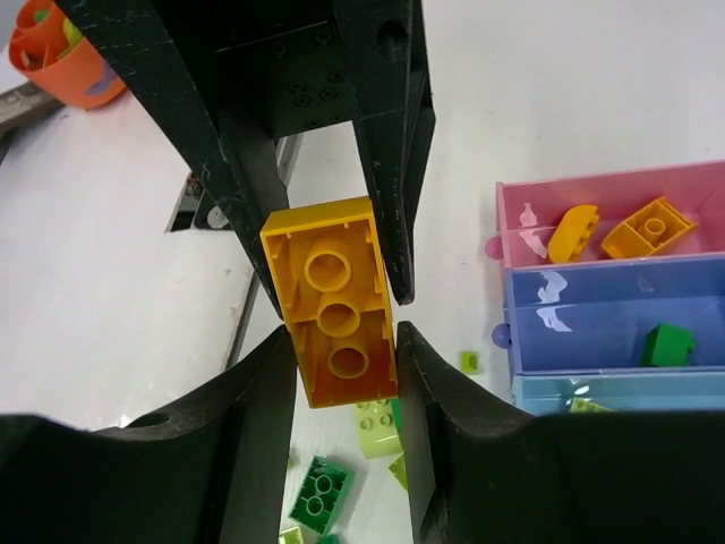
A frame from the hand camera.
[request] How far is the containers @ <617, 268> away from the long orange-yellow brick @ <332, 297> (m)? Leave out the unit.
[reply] 0.249
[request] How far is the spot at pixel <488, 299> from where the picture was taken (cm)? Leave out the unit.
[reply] 38.7
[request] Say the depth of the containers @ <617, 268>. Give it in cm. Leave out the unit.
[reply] 30.4
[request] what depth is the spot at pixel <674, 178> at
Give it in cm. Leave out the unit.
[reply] 32.9
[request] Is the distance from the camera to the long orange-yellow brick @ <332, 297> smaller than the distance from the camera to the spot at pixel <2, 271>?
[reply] Yep
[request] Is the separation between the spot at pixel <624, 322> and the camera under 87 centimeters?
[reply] Yep
